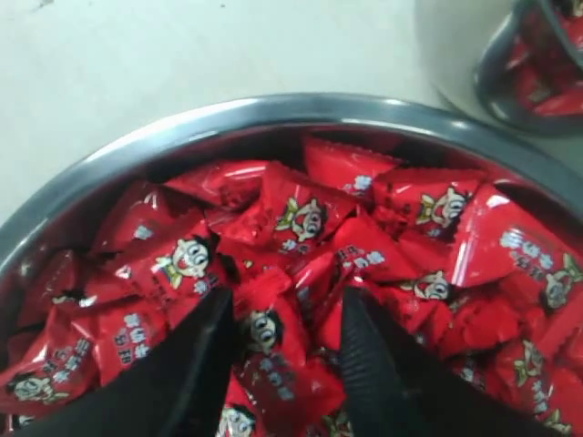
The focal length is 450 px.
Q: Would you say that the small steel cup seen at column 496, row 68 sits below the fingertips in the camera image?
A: no
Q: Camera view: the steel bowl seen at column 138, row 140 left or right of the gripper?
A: left
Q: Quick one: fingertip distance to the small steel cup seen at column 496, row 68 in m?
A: 0.079 m
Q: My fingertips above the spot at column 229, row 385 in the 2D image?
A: yes
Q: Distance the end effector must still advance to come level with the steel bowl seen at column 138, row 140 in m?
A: 0.013 m
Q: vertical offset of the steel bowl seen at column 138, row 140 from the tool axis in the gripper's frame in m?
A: up: 0.045 m
